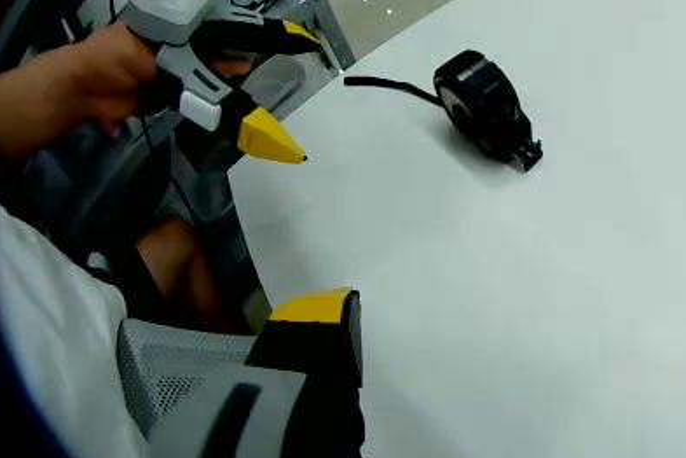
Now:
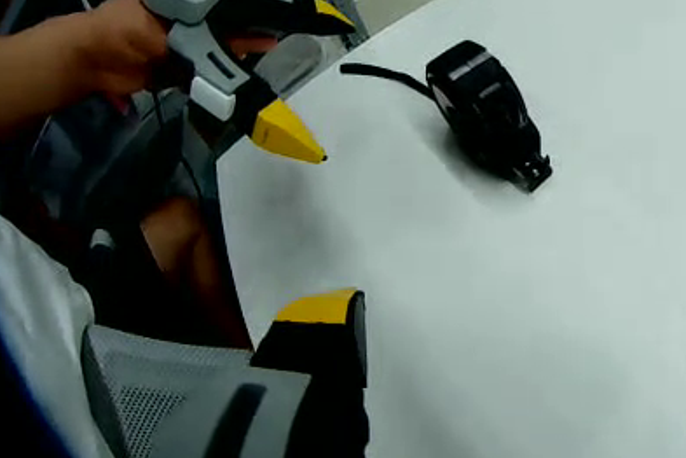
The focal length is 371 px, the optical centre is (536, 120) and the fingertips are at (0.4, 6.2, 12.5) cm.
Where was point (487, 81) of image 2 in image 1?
[489, 80]
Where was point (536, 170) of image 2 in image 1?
[529, 153]
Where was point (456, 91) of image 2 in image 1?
[464, 90]
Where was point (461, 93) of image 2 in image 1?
[469, 91]
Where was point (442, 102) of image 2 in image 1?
[449, 102]
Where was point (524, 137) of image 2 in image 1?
[519, 126]
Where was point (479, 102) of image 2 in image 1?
[483, 97]
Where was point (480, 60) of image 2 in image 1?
[481, 64]
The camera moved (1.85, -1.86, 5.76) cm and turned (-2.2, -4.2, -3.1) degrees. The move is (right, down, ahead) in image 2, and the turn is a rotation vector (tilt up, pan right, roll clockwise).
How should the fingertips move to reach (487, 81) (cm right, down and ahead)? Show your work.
Match in image 1: (489, 80)
Lens distortion: small
Corrected for the turn = (489, 80) rotated by (2.2, 4.2, 3.1) degrees = (519, 64)
Parallax in x = 519 - 487 = 32 px
Pixels from centre = 519 - 536 = -17 px
Depth = (focal length * move right - pixels from centre * move ahead) / parallax = (371 * 1.85 - (-17) * 5.76) / 32 = (686.35 - (-97.92)) / 32 = 784.27 / 32 = 24.5 cm
Right of the camera = (x - centre x) * depth / focal length = (487 - 536) * 24.5 / 371 = -3.2 cm
Down from the camera = (y - centre y) * depth / focal length = (81 - 120) * 24.5 / 371 = -2.6 cm
From the fingertips = (right, down, depth) - fingertips = (-3.2, -2.6, 24.5) - (0.4, 6.2, 12.5) = (-3.6, -8.8, 12.0) cm
Between the fingers? no
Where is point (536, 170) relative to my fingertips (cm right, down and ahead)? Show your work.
Match in image 1: (529, 153)
Lens distortion: small
Corrected for the turn = (529, 153) rotated by (2.2, 4.2, 3.1) degrees = (555, 139)
Parallax in y = 139 - 170 = -31 px
Pixels from centre = 139 - 120 = 19 px
Depth = (focal length * move down - pixels from centre * move ahead) / parallax = (371 * (-1.86) - 19 * 5.76) / (-31) = (-690.06 - 109.44) / (-31) = -799.5 / (-31) = 25.8 cm
Right of the camera = (x - centre x) * depth / focal length = (536 - 536) * 25.8 / 371 = 0.0 cm
Down from the camera = (y - centre y) * depth / focal length = (170 - 120) * 25.8 / 371 = 3.5 cm
From the fingertips = (right, down, depth) - fingertips = (0.0, 3.5, 25.8) - (0.4, 6.2, 12.5) = (-0.4, -2.7, 13.3) cm
Between the fingers? no
